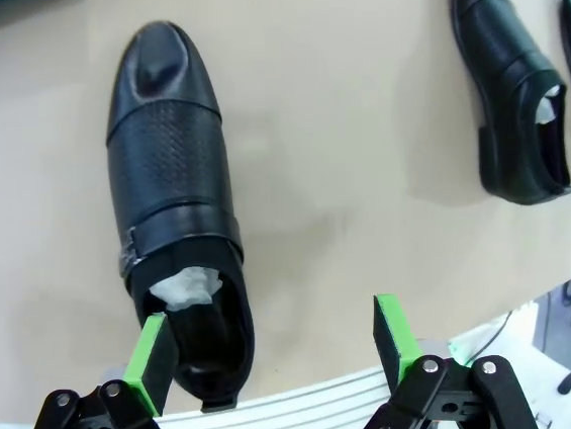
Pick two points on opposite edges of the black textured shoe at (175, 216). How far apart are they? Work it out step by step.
Real size ≈ 7.7 cm
Endpoints: (117, 225), (232, 209)
Size in the image = √((232 − 117)² + (225 − 209)²) = 116 px
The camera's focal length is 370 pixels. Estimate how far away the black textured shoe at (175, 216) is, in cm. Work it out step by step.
Distance from the camera = focal length × real size / size in the image = 370 × 7.7 / 116 = 24.6 cm
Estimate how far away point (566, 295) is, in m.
1.645
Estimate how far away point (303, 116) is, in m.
0.297
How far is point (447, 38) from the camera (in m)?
0.313
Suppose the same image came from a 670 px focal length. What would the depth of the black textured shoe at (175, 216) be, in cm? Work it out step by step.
Distance from the camera = focal length × real size / size in the image = 670 × 7.7 / 116 = 44.5 cm
